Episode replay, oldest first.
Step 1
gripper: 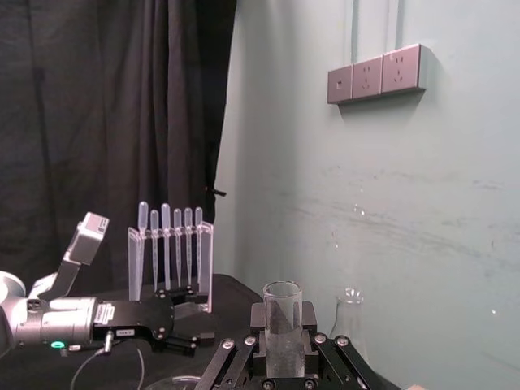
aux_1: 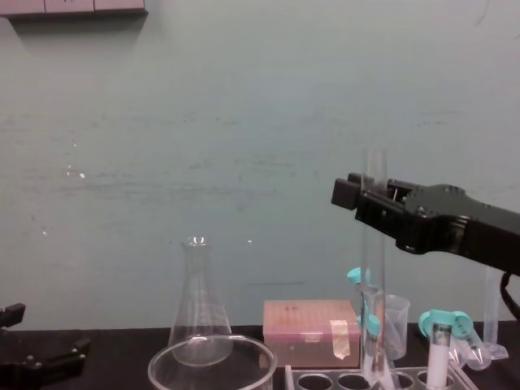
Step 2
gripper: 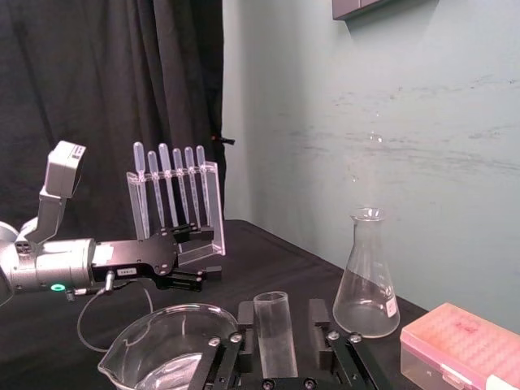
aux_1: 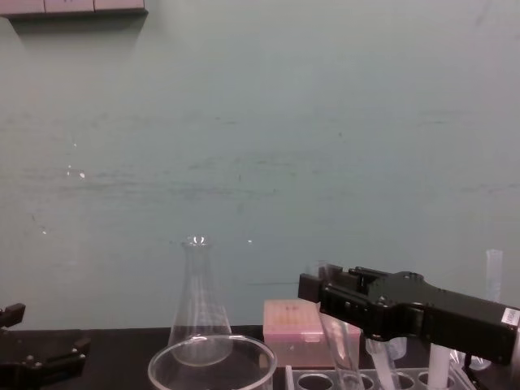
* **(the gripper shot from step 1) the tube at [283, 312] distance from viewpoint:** 14.3 centimeters
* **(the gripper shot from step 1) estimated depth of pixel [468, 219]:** 63.2 centimeters
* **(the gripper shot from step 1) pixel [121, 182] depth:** 114.7 centimeters
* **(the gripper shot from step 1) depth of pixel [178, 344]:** 40.5 centimeters
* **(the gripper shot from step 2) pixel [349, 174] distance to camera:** 88.8 centimeters
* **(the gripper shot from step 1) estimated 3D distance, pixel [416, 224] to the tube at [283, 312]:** 67.3 centimeters
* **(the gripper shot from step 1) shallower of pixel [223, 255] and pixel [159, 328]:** Pixel [159, 328]
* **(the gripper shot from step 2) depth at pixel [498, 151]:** 56.3 centimeters
